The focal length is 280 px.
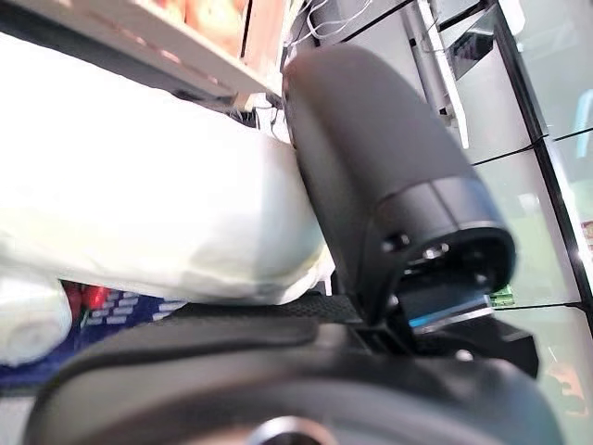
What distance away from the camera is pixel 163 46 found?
0.302 metres

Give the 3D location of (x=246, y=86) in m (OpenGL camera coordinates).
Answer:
(-0.062, 0.175, -0.377)

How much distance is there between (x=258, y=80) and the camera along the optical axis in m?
0.356

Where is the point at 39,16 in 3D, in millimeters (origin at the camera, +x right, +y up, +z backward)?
(-236, 189, -258)

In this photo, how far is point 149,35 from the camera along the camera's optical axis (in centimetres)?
28.2

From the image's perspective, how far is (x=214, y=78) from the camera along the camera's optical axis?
1.195ft

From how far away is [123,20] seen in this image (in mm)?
261

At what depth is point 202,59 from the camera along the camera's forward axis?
321mm

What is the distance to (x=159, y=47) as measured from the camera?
11.93 inches

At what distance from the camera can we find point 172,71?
360 mm

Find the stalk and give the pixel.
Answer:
(130, 213)
